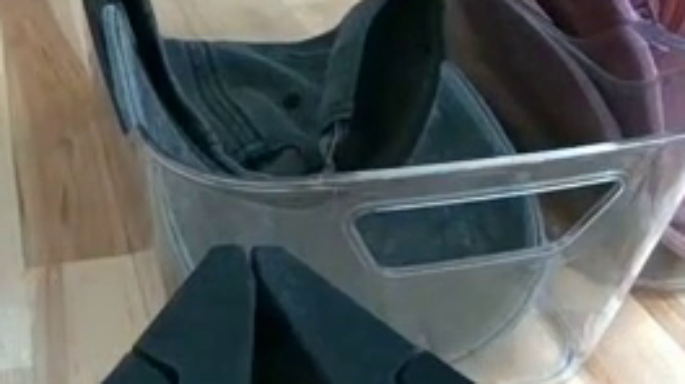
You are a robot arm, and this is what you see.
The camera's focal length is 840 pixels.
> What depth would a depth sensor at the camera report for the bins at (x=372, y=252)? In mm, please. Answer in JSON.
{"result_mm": 230}
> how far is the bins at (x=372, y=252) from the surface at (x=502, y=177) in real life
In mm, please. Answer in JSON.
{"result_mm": 39}
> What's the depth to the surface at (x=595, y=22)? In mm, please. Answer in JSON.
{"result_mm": 322}
